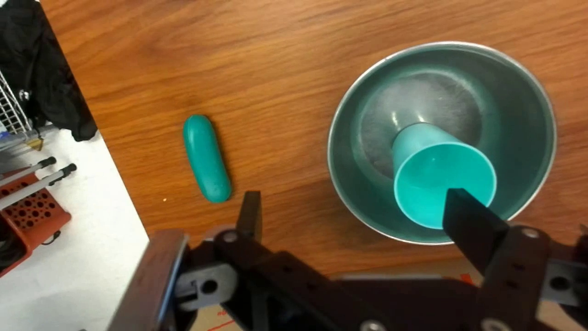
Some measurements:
Say whether the cup is located less than 10 centimetres from the camera that shot this. Format: JSON
Answer:
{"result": false}
What's the as-the-crow-flies distance from pixel (205, 17) to pixel (92, 197) (cm)? Round it. Format: JSON
Answer:
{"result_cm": 122}
